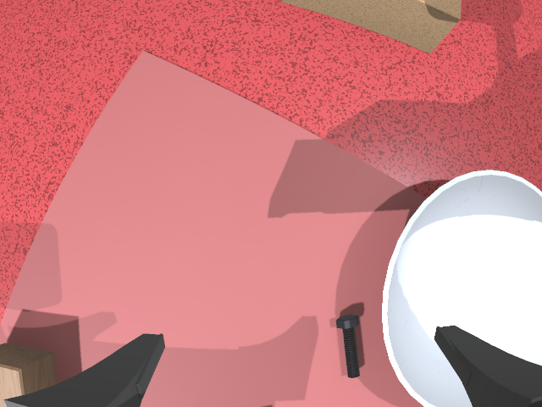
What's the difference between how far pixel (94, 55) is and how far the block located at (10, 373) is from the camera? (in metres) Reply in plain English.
0.073 m, approximately.
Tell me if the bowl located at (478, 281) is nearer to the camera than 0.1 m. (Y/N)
N
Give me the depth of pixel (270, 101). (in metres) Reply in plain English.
Roughly 0.234 m from the viewpoint.
